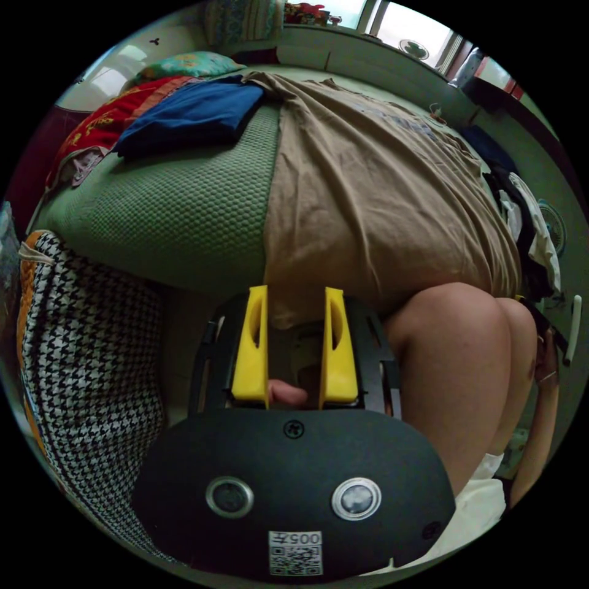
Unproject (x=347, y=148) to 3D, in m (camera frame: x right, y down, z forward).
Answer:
(0.082, -0.251, 0.217)

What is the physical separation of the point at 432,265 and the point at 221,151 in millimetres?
348

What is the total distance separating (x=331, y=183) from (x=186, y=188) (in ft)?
0.622

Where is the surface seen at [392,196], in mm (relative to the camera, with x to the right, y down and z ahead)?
(136, -147, 200)

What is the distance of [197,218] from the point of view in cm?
17.6

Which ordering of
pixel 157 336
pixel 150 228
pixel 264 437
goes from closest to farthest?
pixel 264 437 < pixel 150 228 < pixel 157 336

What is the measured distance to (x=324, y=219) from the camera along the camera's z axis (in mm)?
189

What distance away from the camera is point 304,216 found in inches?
7.38

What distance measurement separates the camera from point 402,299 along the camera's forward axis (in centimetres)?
22.3

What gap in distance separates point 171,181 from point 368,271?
295mm

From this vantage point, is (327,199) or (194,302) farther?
(194,302)

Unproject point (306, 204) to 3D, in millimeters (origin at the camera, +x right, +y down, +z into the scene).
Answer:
(10, -114, 189)

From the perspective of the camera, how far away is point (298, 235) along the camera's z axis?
0.189 metres

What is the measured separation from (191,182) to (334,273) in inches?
8.83

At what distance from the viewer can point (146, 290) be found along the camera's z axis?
45.2 cm

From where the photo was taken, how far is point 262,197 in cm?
18.5

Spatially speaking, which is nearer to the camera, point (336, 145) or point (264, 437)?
point (264, 437)

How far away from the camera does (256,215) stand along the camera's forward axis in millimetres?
185

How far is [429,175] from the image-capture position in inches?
8.35

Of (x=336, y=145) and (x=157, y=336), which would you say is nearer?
(x=336, y=145)

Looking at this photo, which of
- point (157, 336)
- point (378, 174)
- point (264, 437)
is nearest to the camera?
point (264, 437)

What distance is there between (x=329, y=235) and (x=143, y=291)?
609 millimetres

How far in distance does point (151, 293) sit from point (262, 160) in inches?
23.06
